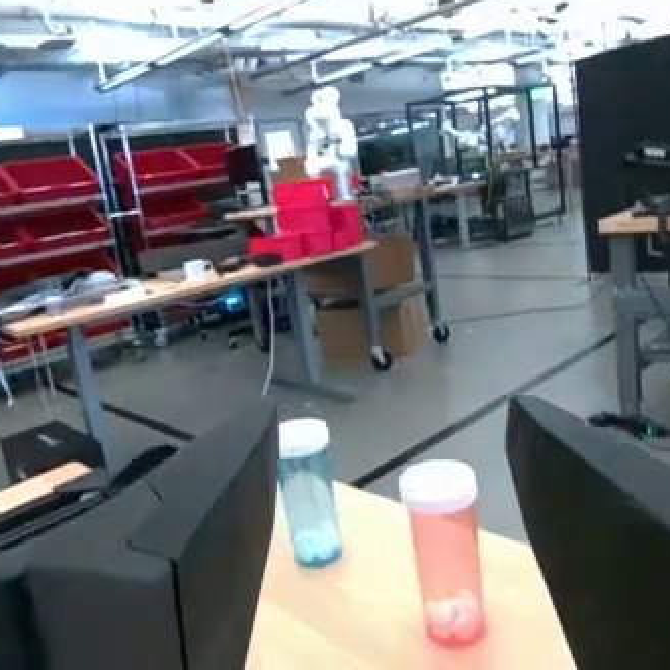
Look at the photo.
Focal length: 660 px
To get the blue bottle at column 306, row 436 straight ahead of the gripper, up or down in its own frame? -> Down.
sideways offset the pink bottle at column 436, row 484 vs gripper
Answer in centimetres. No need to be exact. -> Right 3cm.
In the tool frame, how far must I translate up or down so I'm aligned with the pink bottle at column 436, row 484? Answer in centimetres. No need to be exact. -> Down 8cm.
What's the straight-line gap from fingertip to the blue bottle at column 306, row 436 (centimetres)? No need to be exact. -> 19cm.
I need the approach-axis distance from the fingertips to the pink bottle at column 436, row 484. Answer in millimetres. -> 97mm.
